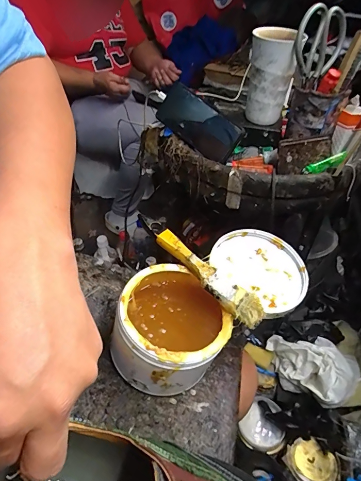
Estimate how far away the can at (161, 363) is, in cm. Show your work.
Edges: (138, 390), (220, 308)
Real span parallel to the image plane ≈ 11.6 cm
Span in pixels = √((220 − 138)² + (390 − 308)²) = 116 px
Focal length ≈ 330 px
Depth = focal length × real span / span in pixels = 330 × 11.6 / 116 = 33.0 cm
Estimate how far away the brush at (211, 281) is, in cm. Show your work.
Edges: (156, 238), (262, 319)
Real span parallel to the image plane ≈ 13.5 cm
Span in pixels = √((262 − 156)² + (319 − 238)²) = 133 px
Depth = focal length × real span / span in pixels = 330 × 13.5 / 133 = 33.5 cm
